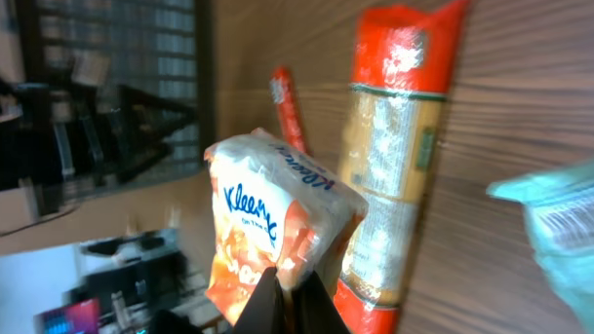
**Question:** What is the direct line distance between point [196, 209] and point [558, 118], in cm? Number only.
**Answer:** 69.1

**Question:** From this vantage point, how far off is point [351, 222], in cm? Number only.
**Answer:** 10.5

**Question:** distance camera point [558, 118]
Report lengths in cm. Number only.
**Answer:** 18.1

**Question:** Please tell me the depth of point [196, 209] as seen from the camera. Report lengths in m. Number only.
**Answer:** 0.740

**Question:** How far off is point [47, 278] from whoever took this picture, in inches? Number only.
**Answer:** 110.0

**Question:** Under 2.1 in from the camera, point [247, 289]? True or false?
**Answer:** false

